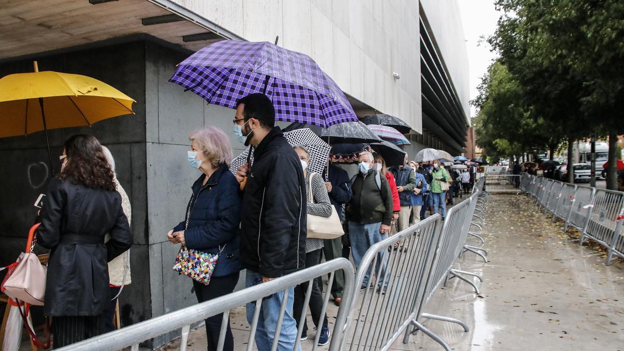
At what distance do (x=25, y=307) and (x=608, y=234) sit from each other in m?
9.35

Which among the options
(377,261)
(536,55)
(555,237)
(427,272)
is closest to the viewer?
(377,261)

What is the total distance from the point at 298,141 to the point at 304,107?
0.40 m

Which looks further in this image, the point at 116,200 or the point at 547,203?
the point at 547,203

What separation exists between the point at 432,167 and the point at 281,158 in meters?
13.1

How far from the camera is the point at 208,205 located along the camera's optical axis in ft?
11.1

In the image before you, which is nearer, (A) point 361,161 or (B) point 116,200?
(B) point 116,200

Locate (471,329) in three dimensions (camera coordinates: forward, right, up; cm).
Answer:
(514, 173, -168)

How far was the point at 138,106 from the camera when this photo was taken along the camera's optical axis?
4836 mm

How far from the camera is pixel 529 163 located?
140 feet

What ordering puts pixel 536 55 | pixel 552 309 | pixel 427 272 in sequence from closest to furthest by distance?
pixel 427 272 → pixel 552 309 → pixel 536 55

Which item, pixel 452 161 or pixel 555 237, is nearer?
pixel 555 237

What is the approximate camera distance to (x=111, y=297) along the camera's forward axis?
356 cm

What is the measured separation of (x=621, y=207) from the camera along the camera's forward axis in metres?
8.30

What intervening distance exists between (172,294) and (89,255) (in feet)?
6.69

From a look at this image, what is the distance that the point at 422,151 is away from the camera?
15766 millimetres

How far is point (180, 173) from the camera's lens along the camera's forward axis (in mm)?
5309

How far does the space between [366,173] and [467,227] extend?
2.08 m

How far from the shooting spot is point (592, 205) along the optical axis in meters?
10.1

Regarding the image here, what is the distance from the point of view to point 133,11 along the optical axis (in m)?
4.17

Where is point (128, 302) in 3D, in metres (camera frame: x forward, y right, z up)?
(4.83, -1.87, -1.30)

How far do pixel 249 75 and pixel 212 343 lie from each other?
250 centimetres

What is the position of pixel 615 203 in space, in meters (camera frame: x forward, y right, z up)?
(8.74, 5.62, -0.51)
